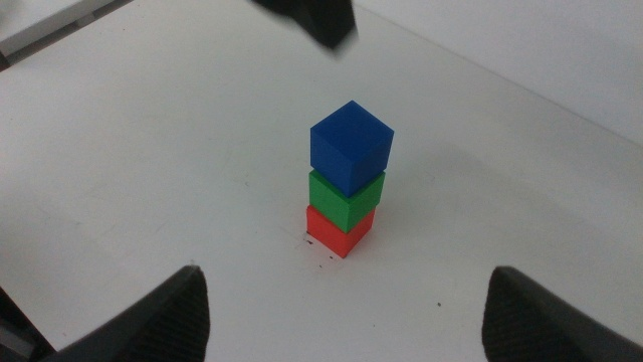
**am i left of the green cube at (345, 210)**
Yes

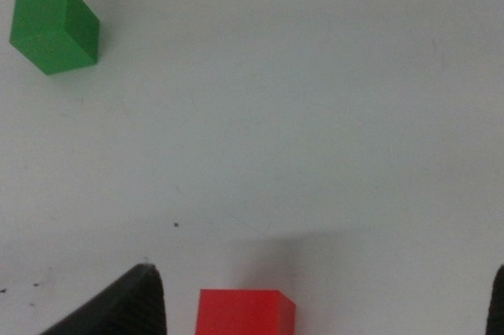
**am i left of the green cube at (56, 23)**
No

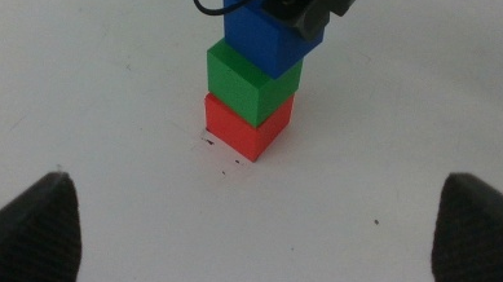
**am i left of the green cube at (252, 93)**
Yes

